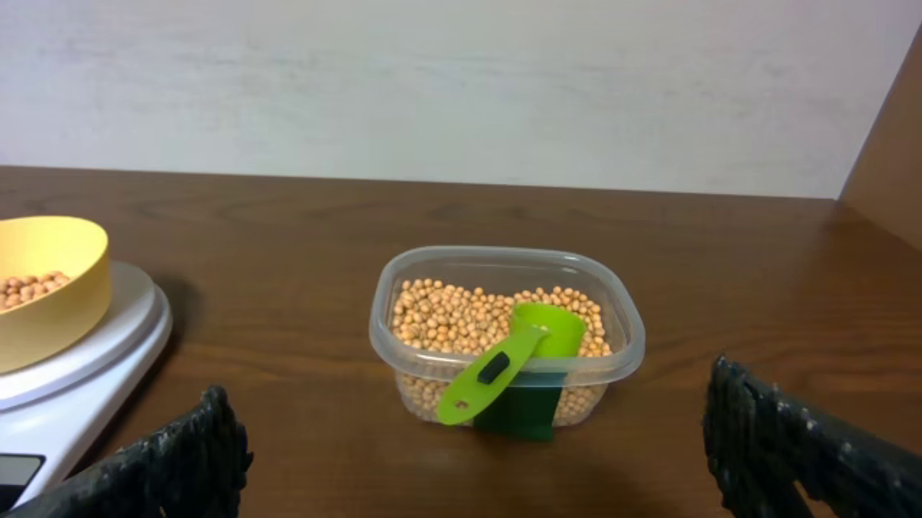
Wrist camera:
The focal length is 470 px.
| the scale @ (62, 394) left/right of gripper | left |
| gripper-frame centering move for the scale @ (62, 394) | 9.1 inches to the left, 4.5 inches down |
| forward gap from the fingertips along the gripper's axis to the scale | 5.4 inches |
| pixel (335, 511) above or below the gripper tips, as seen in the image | below |
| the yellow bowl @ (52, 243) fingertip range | 14.3 inches |
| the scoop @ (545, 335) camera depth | 10.9 inches |
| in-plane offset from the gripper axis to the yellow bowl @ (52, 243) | 11.1 inches to the left, 2.1 inches down |
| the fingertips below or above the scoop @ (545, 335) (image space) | below |
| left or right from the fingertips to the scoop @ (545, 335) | right |
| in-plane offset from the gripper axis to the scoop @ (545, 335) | 2.0 inches to the right, 3.4 inches down |
